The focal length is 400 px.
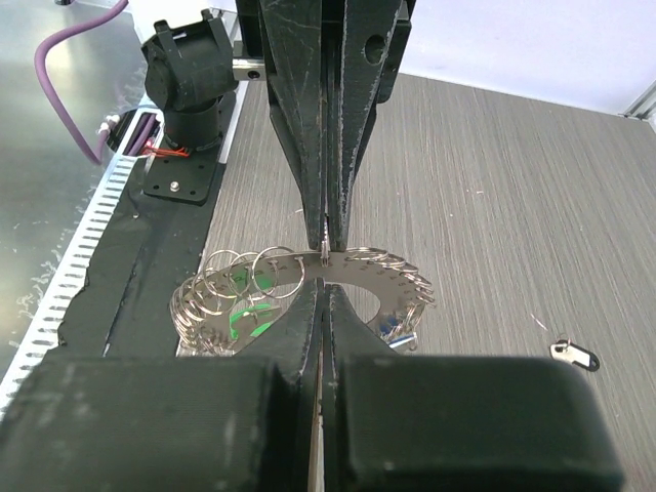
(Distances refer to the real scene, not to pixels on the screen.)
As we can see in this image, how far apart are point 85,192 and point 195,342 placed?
0.320m

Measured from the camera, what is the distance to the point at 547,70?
699 millimetres

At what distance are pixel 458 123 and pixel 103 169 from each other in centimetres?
49.1

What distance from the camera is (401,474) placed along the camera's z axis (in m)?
0.029

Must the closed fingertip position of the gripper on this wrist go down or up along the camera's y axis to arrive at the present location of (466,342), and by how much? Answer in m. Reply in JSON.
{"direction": "down", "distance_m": 0.082}

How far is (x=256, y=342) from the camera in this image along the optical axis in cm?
9.0

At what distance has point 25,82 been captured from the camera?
502 millimetres

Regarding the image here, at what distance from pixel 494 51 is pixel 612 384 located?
0.542 metres

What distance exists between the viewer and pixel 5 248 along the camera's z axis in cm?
38.1

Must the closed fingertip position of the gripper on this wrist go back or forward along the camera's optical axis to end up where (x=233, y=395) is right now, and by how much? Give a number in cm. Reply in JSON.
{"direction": "back", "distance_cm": 11.7}

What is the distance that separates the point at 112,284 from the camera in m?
0.378

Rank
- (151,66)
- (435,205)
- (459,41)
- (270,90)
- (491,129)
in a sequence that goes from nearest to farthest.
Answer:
(270,90) < (151,66) < (435,205) < (491,129) < (459,41)

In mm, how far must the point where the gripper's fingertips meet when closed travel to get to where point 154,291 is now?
288

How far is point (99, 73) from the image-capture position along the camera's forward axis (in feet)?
1.758

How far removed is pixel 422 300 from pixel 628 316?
0.400 metres

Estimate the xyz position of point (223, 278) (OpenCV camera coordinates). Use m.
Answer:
(-0.045, 0.014, 0.172)

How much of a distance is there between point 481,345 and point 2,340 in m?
0.441

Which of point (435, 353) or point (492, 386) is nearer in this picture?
point (492, 386)

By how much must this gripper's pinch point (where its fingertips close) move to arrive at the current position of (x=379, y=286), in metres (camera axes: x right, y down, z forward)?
(0.027, 0.002, 0.047)

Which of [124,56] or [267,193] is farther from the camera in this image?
[124,56]

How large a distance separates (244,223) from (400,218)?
184 mm

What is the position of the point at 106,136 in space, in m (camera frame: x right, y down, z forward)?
(-0.265, -0.129, 0.471)

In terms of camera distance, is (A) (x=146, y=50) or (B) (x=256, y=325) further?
(A) (x=146, y=50)

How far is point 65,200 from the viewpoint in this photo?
1.378ft

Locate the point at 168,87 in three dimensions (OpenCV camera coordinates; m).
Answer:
(-0.153, -0.150, 0.378)

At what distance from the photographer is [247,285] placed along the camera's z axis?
0.173 m

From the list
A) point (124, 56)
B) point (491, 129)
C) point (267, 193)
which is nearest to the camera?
point (267, 193)
